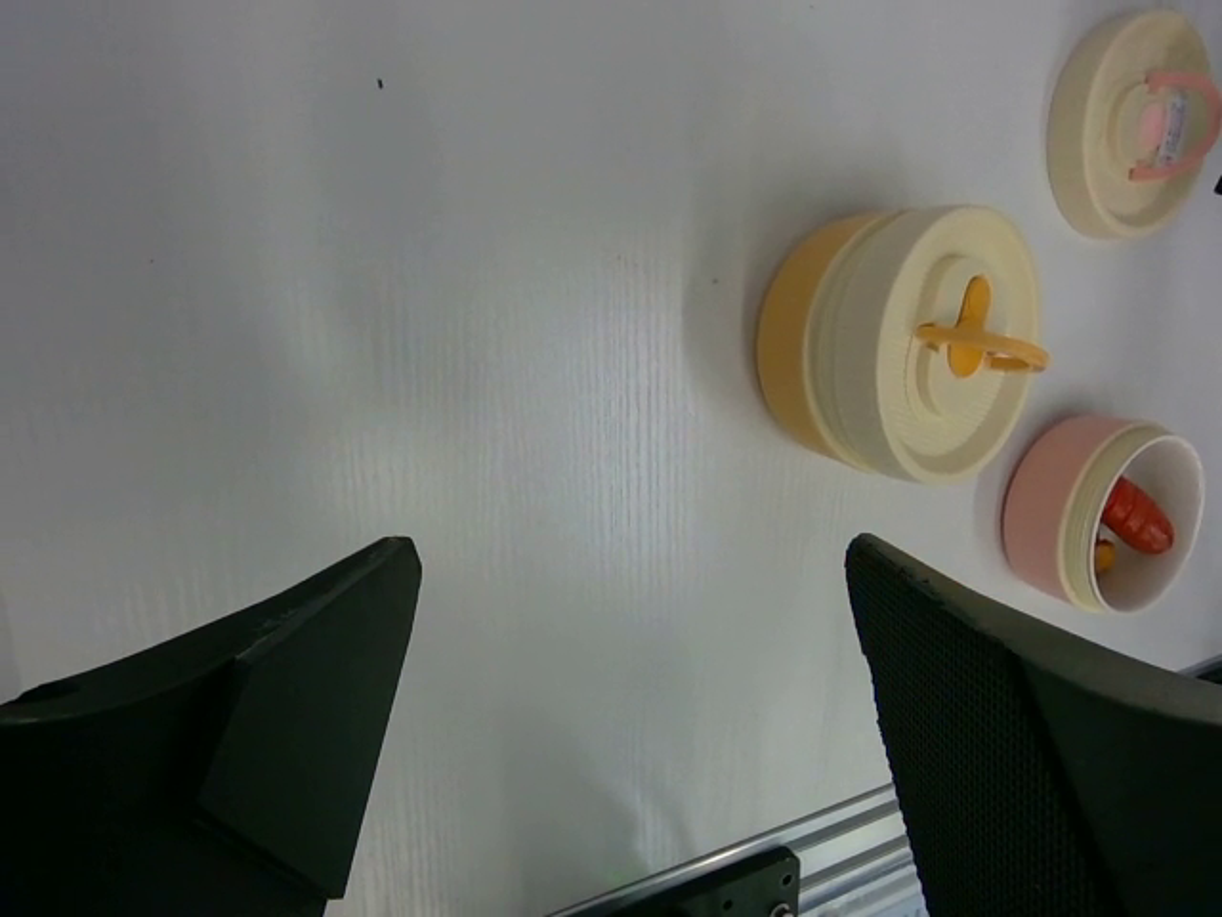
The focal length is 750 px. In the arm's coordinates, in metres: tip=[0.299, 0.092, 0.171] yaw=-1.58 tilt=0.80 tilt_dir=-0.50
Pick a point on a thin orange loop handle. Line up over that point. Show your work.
Thin orange loop handle: at (1007, 354)
Going straight down, the gripper lands at: (454, 442)
Error right in the picture ≈ 0.197 m
Error up in the picture ≈ 0.032 m
Picture right, in the arm's axes = (cos(yaw), sin(yaw)) = (cos(-1.58), sin(-1.58)) = (-0.009, -1.000)
Picture up, in the arm's axes = (-sin(yaw), cos(yaw)) = (1.000, -0.009)
Move = error right × picture right + error up × picture up = 0.197 × (-0.009, -1.000) + 0.032 × (1.000, -0.009) = (0.030, -0.197) m
Goal = tip + move = (0.299, 0.092) + (0.030, -0.197) = (0.329, -0.105) m
Length of the move = √(0.030² + (-0.197)²) = 0.199 m
Already lined up (within 0.02 m)? 0.199 ≥ 0.02, so no
